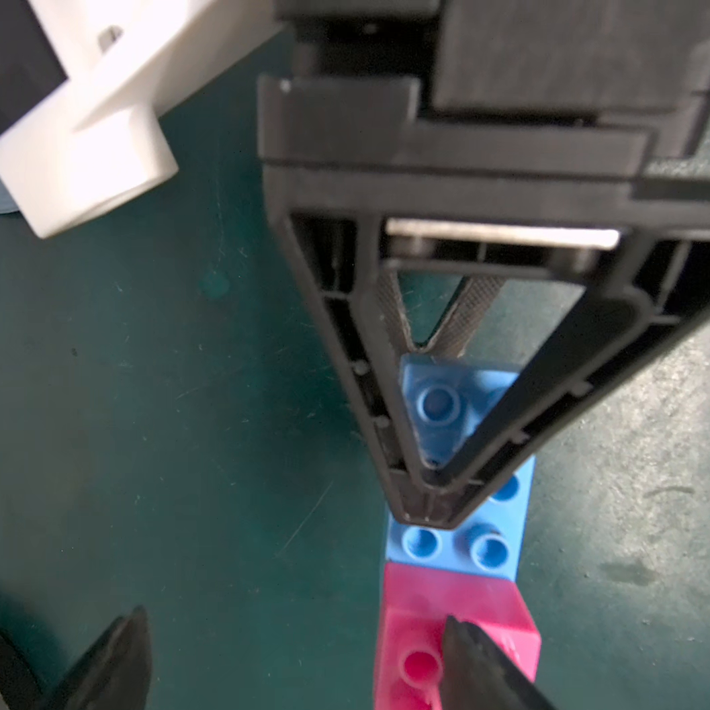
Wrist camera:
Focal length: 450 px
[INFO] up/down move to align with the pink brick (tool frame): 0.4 centimetres up
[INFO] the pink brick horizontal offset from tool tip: 2.9 centimetres to the right
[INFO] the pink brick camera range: 10.1 centimetres
